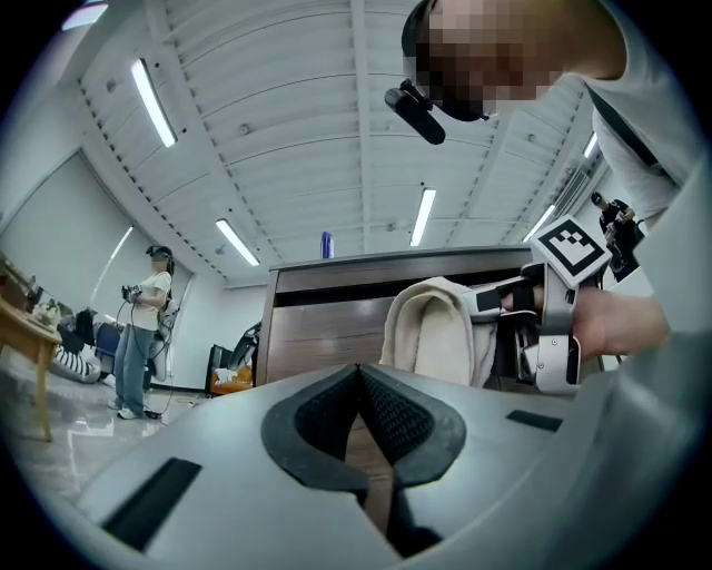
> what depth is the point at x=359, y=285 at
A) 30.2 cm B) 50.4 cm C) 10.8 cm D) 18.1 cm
A
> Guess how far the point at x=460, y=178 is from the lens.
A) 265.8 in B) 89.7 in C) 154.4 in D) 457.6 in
B
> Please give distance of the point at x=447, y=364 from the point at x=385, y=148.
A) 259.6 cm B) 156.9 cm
A
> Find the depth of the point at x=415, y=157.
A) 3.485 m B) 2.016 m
B
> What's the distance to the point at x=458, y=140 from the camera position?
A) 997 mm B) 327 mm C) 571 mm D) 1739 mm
D
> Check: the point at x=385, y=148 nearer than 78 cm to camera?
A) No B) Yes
A
